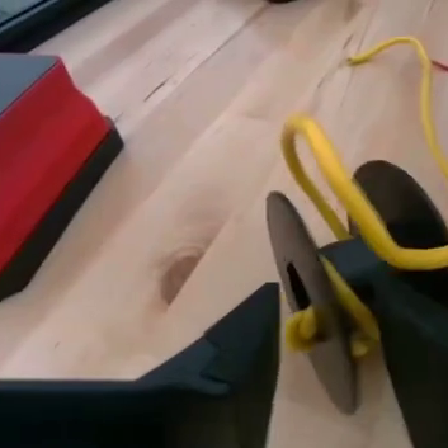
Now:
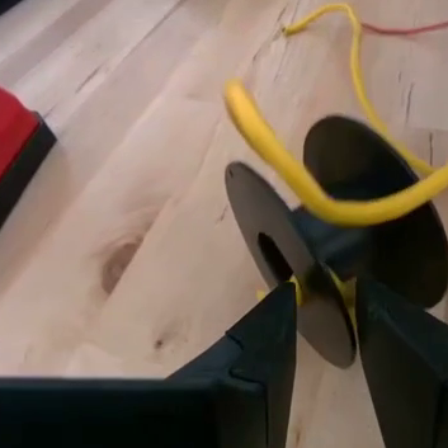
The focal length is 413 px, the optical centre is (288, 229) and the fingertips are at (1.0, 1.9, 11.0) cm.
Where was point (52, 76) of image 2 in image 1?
[121, 84]
